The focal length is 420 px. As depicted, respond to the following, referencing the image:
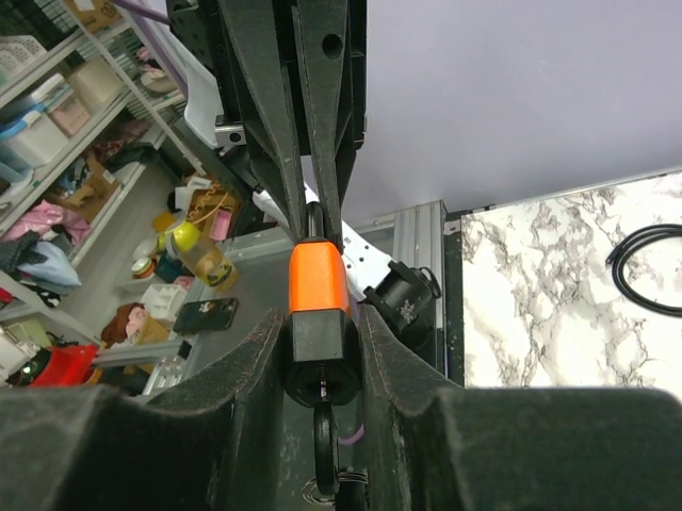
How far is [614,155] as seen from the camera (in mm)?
670

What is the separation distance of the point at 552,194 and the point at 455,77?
10.22 inches

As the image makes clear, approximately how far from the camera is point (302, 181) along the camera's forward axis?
16.5 centimetres

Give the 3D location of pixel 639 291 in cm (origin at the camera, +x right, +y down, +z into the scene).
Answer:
(37.9, 4.3, 53.0)

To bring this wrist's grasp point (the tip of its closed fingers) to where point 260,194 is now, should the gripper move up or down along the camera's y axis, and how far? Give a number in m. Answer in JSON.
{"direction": "up", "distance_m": 0.098}

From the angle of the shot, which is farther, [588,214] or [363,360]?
[588,214]

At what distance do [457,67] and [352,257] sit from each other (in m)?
0.32

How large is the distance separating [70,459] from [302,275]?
99 mm

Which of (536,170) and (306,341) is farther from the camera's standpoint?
(536,170)

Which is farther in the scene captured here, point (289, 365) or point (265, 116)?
point (265, 116)

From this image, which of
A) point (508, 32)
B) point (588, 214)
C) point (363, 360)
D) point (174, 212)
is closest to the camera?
point (363, 360)

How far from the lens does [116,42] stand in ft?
7.00

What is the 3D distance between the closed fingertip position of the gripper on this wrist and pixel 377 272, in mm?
383

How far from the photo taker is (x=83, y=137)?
2.01 meters

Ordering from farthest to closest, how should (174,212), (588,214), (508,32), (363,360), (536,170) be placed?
1. (174,212)
2. (536,170)
3. (588,214)
4. (508,32)
5. (363,360)

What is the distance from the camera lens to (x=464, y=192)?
77.3 cm

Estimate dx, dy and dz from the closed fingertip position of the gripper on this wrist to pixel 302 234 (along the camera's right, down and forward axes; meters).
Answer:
(-0.010, -0.028, 0.010)

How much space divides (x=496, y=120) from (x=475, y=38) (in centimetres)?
13.5

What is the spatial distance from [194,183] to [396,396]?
2.47m

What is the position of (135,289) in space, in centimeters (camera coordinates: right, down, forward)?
(-113.9, 17.1, 227.9)

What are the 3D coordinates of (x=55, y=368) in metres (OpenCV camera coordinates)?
(-0.620, 0.240, 0.891)

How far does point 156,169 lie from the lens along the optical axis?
2.72m

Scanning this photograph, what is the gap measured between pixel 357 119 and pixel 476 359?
0.45 metres

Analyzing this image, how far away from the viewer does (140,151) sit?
2.35 metres

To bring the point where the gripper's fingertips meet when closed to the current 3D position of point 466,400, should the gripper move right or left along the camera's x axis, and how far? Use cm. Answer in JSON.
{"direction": "right", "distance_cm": 1.6}

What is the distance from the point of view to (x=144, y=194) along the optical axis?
260.7 centimetres

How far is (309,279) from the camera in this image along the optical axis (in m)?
0.13
